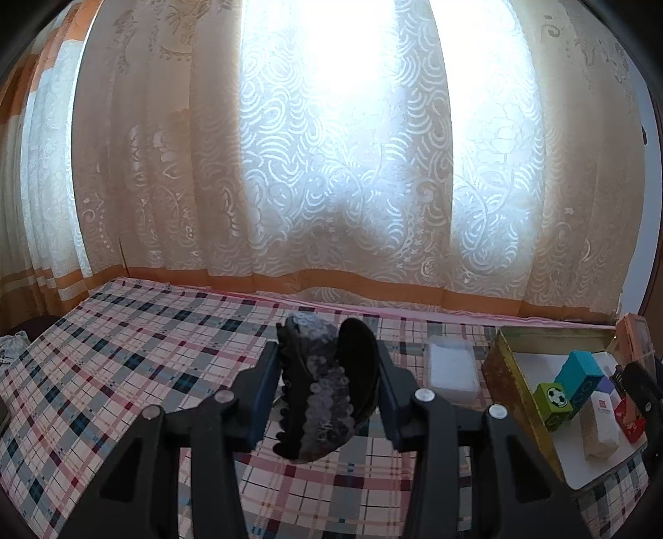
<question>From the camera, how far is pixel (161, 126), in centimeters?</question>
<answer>27.7 cm</answer>
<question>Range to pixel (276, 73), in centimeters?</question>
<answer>22.8 cm</answer>
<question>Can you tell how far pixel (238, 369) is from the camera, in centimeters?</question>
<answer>24.2 cm</answer>
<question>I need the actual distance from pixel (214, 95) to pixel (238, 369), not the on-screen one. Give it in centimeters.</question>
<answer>33.5 cm</answer>
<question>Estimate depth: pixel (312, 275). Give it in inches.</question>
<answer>15.2 in</answer>
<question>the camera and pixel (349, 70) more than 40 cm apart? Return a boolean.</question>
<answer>false</answer>
